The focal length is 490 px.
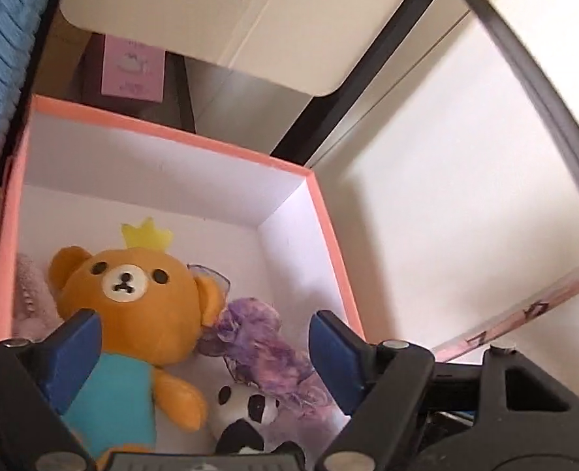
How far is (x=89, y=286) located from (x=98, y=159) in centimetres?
13.5

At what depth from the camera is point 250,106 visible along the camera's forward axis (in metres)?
0.934

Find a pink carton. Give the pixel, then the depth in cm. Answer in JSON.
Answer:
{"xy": [132, 70], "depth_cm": 101.6}

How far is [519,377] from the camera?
0.300ft

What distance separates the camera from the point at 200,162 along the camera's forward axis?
0.478 m

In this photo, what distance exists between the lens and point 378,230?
0.592 meters

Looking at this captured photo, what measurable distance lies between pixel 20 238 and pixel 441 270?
0.415m

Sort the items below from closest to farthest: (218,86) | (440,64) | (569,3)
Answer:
(569,3) < (440,64) < (218,86)

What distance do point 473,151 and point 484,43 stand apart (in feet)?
0.437

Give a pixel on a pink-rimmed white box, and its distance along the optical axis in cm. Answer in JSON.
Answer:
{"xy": [323, 227], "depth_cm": 49.9}

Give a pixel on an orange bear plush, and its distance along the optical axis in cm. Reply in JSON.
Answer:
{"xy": [136, 305], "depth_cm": 35.8}

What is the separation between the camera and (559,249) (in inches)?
14.97

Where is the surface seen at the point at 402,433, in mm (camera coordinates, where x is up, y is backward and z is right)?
(-32, -74, 19)

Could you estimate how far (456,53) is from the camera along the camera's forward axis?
544 millimetres

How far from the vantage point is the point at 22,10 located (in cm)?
25.7

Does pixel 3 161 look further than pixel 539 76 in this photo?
No

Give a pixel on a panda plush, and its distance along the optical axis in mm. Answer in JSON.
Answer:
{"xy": [249, 415], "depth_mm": 394}

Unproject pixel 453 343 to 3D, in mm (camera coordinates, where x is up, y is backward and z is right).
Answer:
(-108, -465, 166)

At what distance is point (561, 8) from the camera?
0.432 meters

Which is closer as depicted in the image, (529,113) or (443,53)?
(529,113)

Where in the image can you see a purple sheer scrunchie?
(265, 351)

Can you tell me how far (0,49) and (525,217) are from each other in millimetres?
450
